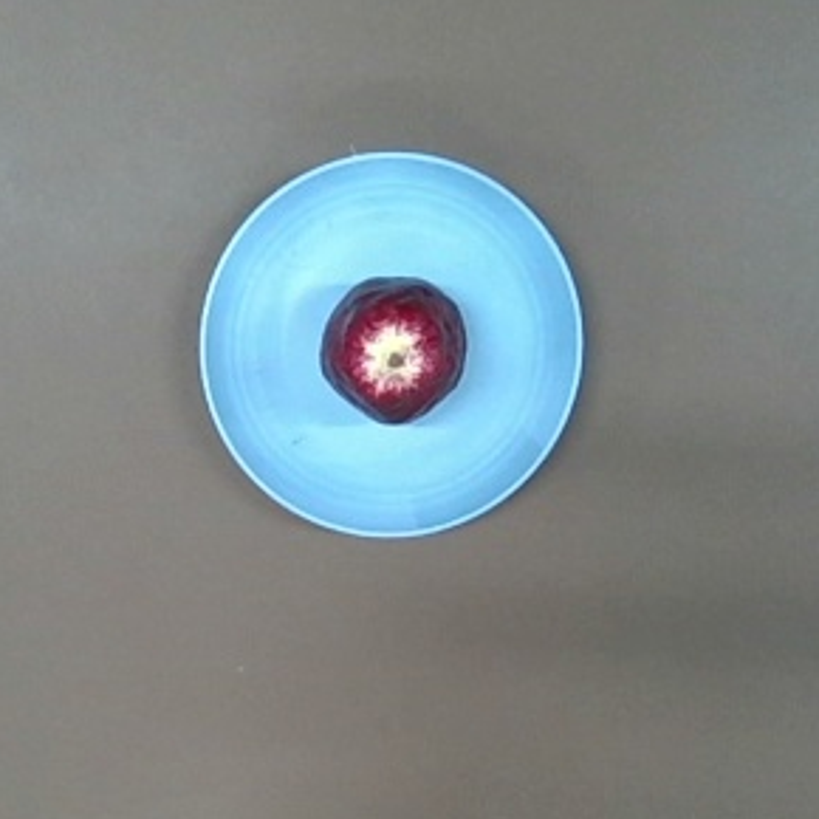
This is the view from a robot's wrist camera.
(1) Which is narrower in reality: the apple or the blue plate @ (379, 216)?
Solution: The apple
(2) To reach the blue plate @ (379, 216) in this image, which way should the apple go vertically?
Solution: Up
